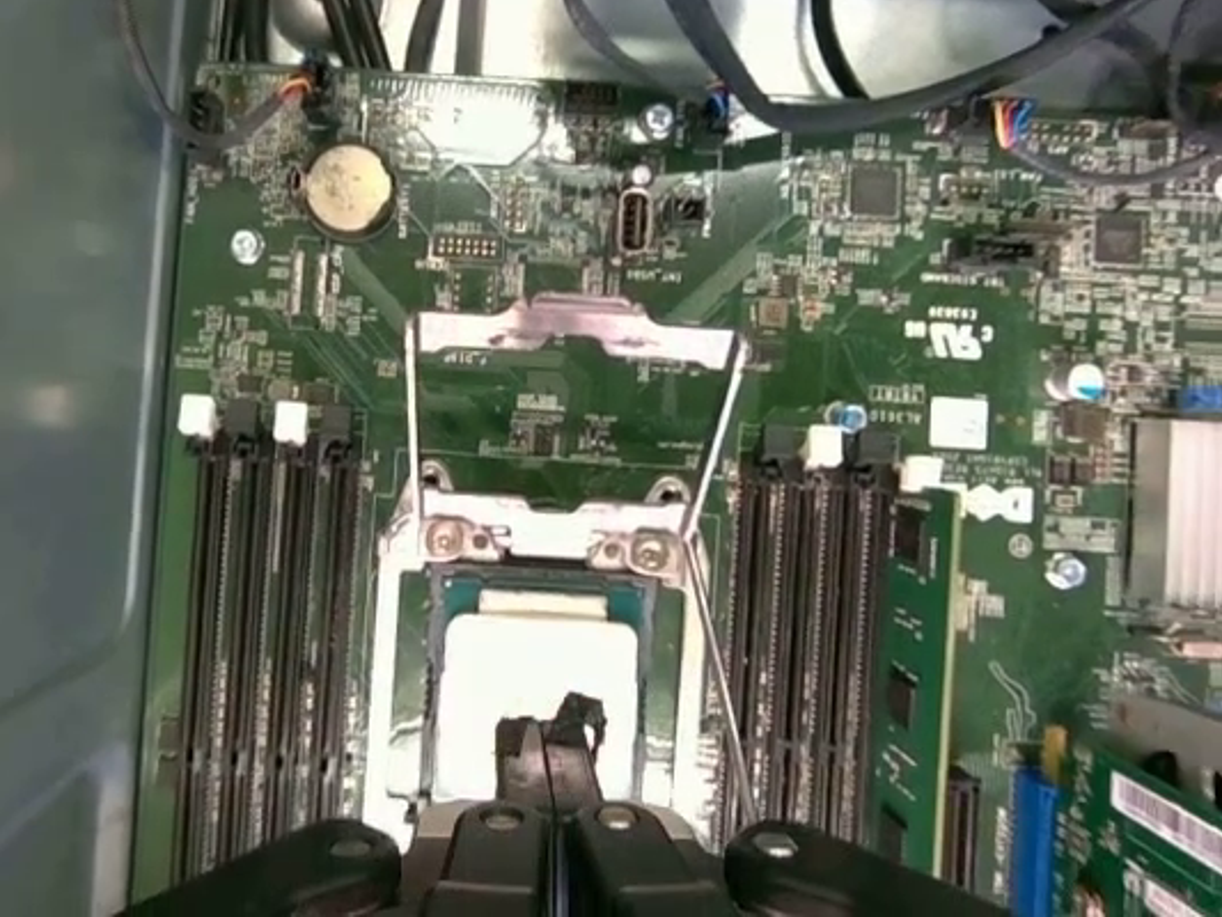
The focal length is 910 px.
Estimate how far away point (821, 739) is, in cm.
20.6
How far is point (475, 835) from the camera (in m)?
0.10
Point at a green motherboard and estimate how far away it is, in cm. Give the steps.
Location: (478, 303)
Edge pixels: (164, 485), (1132, 488)
Size in the image = sqrt((1132 - 164)^2 + (488 - 485)^2) = 968 px
Real size: about 22.5 cm
Distance from the camera = focal length * real size / size in the image = 910 * 22.5 / 968 = 21.2 cm
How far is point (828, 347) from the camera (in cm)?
21.2
